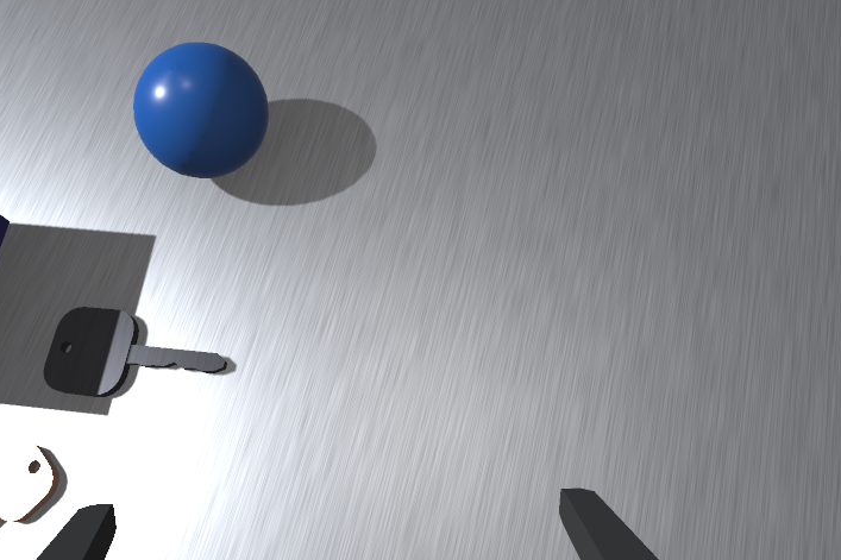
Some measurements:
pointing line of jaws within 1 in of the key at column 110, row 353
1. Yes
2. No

2

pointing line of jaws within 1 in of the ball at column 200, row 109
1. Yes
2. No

2

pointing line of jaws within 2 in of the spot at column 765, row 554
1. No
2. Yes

1

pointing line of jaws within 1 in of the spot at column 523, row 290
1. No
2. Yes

1

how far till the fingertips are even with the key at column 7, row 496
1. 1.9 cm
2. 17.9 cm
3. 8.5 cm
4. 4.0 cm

3

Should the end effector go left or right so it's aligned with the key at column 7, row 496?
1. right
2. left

2

